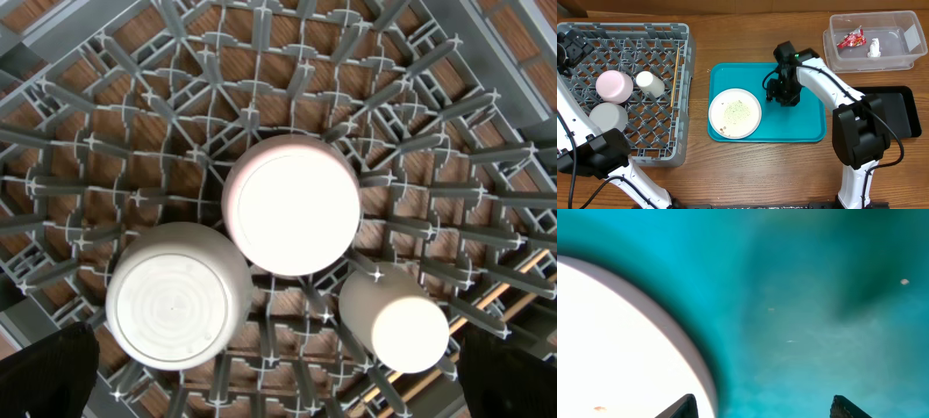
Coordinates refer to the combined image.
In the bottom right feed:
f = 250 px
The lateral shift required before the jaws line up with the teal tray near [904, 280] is two inches to the right.
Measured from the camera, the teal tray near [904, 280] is four inches away.
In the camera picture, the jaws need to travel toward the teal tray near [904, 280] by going up.
